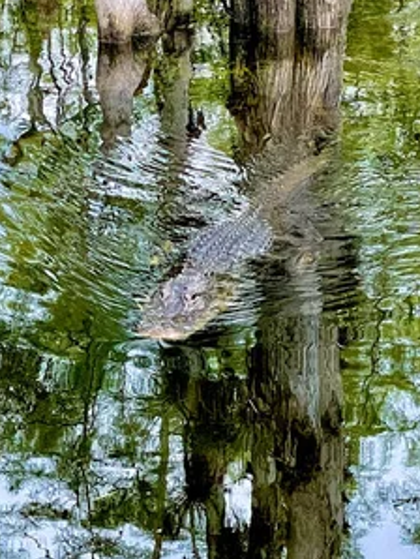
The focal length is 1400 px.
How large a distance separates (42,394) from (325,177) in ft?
11.1

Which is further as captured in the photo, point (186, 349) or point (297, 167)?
point (297, 167)

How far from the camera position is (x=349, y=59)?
1210 cm

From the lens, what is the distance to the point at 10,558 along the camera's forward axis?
18.0 ft

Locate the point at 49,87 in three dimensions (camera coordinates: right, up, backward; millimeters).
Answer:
(-1289, 1543, -11307)

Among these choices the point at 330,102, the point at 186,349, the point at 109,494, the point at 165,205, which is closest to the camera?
the point at 109,494

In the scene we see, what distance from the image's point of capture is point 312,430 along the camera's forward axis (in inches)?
248

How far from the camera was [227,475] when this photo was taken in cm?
600

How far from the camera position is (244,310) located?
24.5 ft

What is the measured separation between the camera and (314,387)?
21.7ft

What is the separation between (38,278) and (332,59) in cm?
506

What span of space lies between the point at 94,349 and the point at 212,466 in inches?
48.5

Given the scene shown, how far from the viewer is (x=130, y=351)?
7009mm

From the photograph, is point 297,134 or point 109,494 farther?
point 297,134

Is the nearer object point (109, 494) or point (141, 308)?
point (109, 494)

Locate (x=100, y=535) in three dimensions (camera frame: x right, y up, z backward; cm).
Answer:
(-44, -103, -560)

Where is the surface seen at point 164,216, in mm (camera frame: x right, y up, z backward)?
(-286, 390, -8730)

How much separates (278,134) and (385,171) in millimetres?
1189

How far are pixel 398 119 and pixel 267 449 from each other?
485cm

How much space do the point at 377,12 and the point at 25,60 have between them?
12.0ft

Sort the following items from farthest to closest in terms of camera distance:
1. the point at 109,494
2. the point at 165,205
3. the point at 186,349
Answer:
the point at 165,205 → the point at 186,349 → the point at 109,494

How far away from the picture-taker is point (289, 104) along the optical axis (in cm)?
1090

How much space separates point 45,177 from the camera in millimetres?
9209
